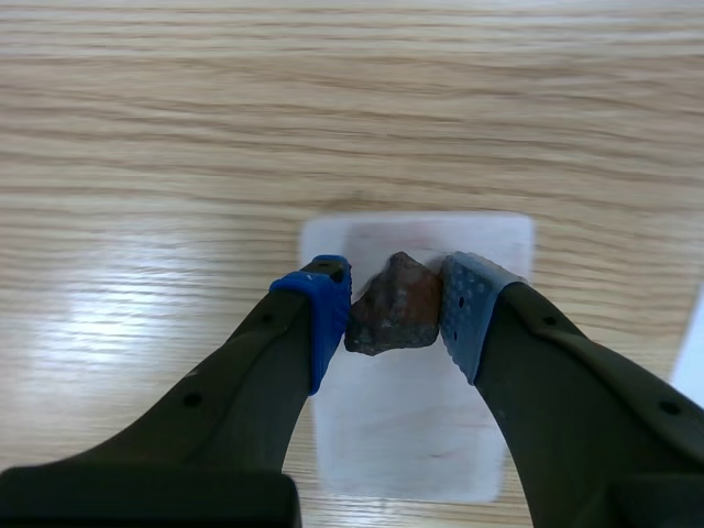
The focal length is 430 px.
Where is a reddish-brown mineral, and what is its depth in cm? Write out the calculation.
Position in the image: (397, 314)
Endpoints: (357, 301), (438, 307)
Apparent span = sqrt((438 - 357)^2 + (307 - 301)^2) = 81 px
Real span ≈ 2.5 cm
Distance = focal length * real span / apparent span = 430 * 2.5 / 81 = 13.3 cm
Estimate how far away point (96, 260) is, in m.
0.14
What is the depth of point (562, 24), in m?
0.10
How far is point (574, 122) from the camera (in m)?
0.11
